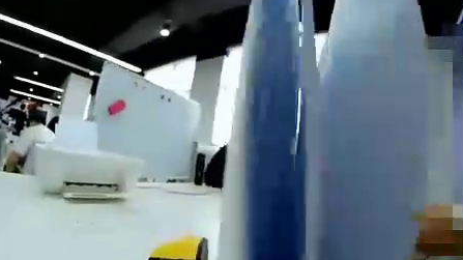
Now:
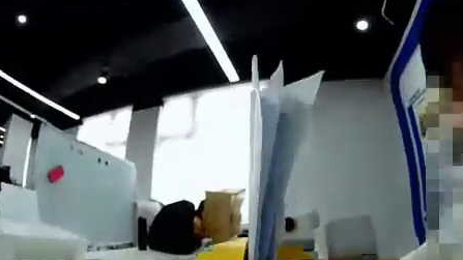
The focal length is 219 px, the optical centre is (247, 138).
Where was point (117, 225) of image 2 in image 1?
[175, 160]
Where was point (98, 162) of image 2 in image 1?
[161, 98]
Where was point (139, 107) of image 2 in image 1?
[203, 57]
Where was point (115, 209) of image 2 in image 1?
[175, 145]
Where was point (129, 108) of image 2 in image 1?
[193, 58]
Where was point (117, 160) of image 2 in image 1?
[181, 98]
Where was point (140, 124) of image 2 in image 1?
[204, 73]
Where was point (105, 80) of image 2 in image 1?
[168, 32]
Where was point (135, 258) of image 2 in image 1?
[187, 189]
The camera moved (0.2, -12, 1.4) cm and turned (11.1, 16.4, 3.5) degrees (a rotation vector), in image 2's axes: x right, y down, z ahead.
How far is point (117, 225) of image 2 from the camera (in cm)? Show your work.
Same point in image 1: (175, 160)
Lens distortion: too large to triangulate
Depth by eye ≈ 121.3 cm
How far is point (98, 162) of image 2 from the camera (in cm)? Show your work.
Same point in image 1: (161, 98)
Lens distortion: too large to triangulate
Depth by eye ≈ 113.2 cm
